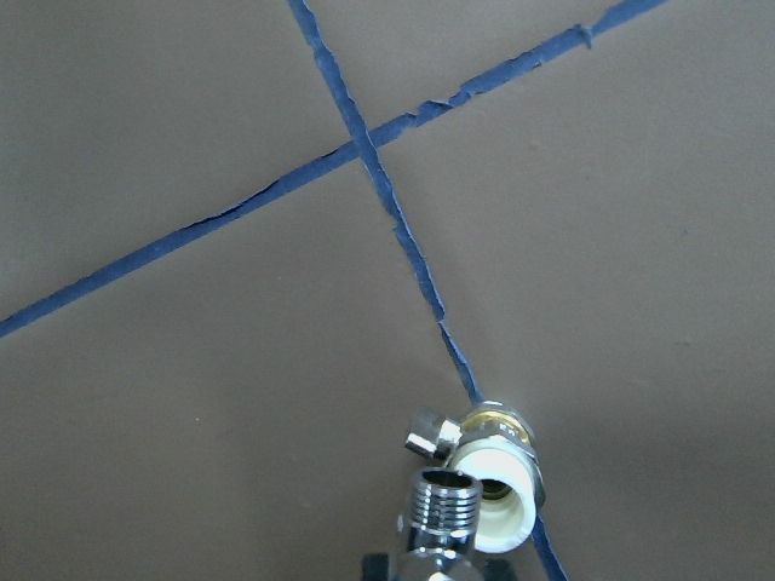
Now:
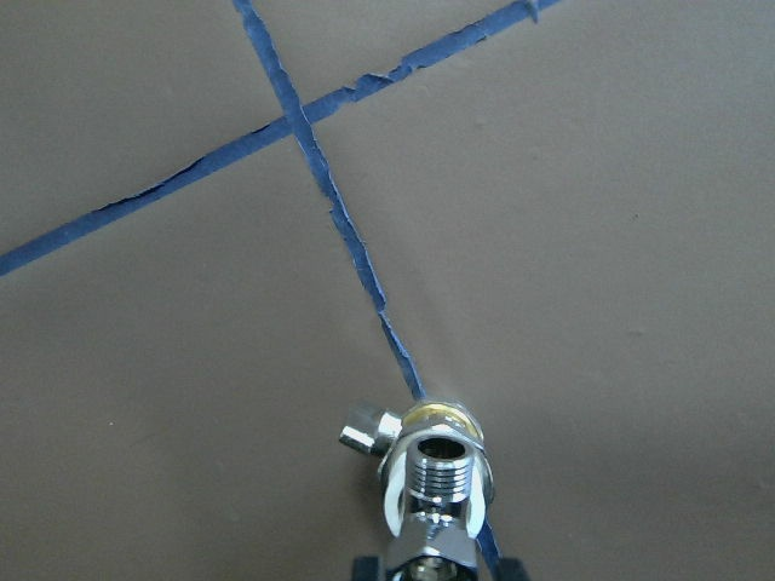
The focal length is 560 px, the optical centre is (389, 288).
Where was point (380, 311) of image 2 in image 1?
[440, 321]
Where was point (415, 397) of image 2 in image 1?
[473, 401]
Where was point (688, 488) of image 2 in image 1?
[733, 490]
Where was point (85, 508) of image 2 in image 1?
[175, 494]
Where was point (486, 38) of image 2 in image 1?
[541, 64]
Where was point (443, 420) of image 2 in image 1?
[497, 429]
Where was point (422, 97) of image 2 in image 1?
[479, 121]
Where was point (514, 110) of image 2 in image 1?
[567, 133]
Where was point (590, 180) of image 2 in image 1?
[641, 199]
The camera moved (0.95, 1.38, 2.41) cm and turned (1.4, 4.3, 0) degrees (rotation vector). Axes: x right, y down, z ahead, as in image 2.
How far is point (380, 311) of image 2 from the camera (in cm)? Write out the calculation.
Same point in image 1: (440, 321)
Lens distortion: small
Without the rotation = (440, 321) rotated by (-1.4, -4.3, 0) degrees = (398, 335)
Shift in y = 335 − 311 = 24 px
Pixels from centre = 335 − 288 = 47 px
Depth = (focal length × move down − pixels from centre × move ahead) / shift = (560 × 1.38 − 47 × 2.41) / 24 = (772.8 − 113.27) / 24 = 659.53 / 24 = 27.5 cm
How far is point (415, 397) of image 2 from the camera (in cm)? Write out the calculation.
Same point in image 1: (473, 401)
Lens distortion: small
Without the rotation = (473, 401) rotated by (-1.4, -4.3, 0) degrees = (431, 414)
Shift in y = 414 − 397 = 17 px
Pixels from centre = 414 − 288 = 126 px
Depth = (focal length × move down − pixels from centre × move ahead) / shift = (560 × 1.38 − 126 × 2.41) / 17 = (772.8 − 303.66) / 17 = 469.14 / 17 = 27.6 cm
